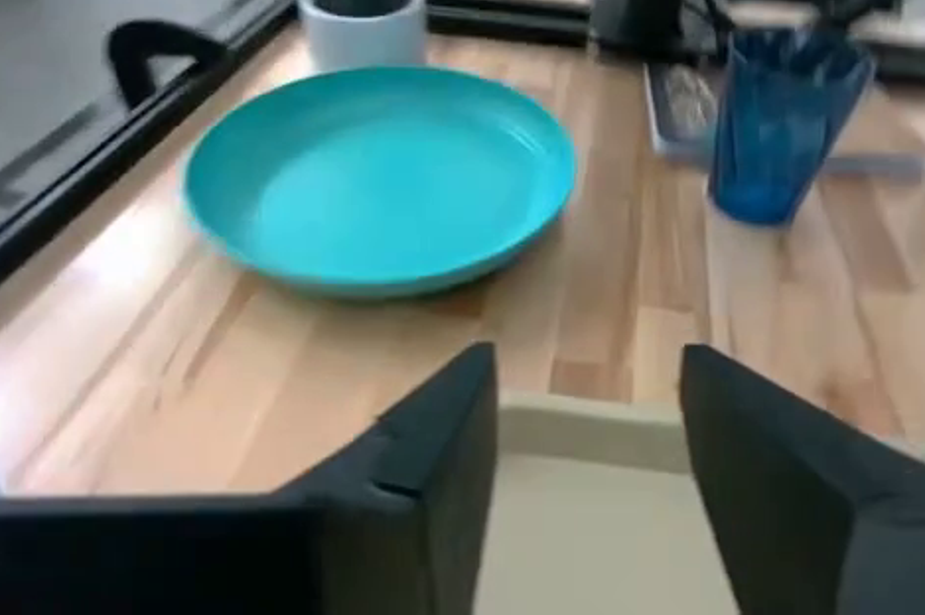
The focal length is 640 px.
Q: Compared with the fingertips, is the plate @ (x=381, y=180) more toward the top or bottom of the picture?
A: top
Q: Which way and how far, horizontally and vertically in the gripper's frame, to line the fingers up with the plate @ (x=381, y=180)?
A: left by 12.6 cm and down by 4.1 cm
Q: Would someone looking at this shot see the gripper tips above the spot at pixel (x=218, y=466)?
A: yes
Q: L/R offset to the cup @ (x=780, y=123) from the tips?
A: right by 13.2 cm
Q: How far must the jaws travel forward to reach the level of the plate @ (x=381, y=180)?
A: 34.0 cm
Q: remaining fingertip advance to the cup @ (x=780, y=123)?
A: 30.3 cm
